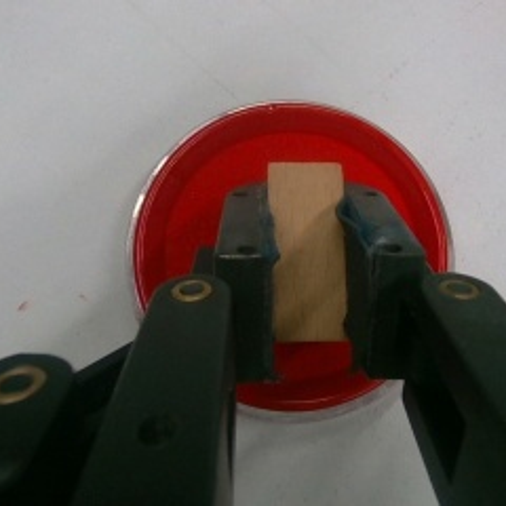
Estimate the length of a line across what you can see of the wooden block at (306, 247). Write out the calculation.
Actual size: about 3.7 cm
Edges: (305, 162), (309, 339)
Size in the image = sqrt((309 - 305)^2 + (339 - 162)^2) = 177 px
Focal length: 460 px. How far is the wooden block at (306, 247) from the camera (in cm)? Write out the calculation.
Distance from the camera = focal length * actual size / size in the image = 460 * 3.7 / 177 = 9.6 cm
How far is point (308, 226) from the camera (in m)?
0.09
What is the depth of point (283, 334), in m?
0.10
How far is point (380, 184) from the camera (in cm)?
11.6
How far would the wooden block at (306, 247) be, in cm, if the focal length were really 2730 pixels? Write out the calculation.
Distance from the camera = focal length * actual size / size in the image = 2730 * 3.7 / 177 = 57.1 cm
